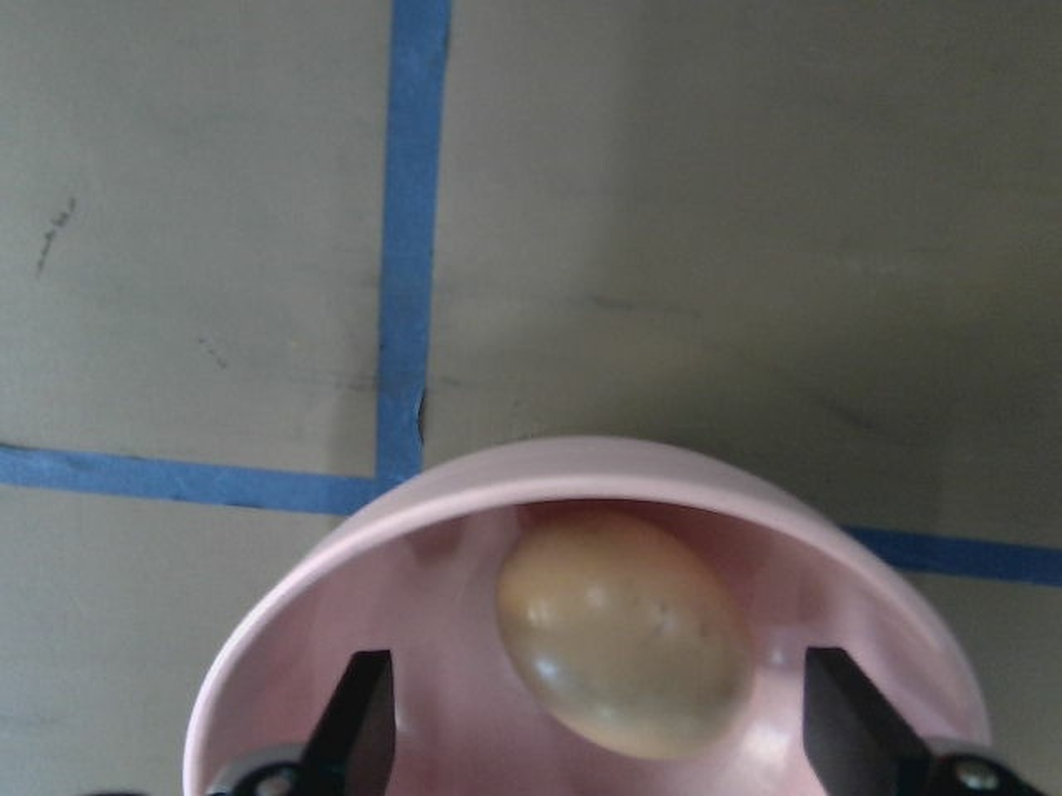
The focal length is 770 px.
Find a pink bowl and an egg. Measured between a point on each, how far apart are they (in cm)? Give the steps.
Pink bowl: pixel (400, 579), depth ≈ 15.7 cm
Egg: pixel (624, 634), depth ≈ 14.7 cm
Gap across the image ≈ 4.5 cm
Depth gap = 15.7 − 14.7 = 1.0 cm
Straight-line distance = √(gap across the image² + depth gap²) = √(4.5² + 1.0²) = 4.6 cm
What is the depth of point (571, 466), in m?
0.115
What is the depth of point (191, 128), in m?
0.143
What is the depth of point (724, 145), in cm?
14.3
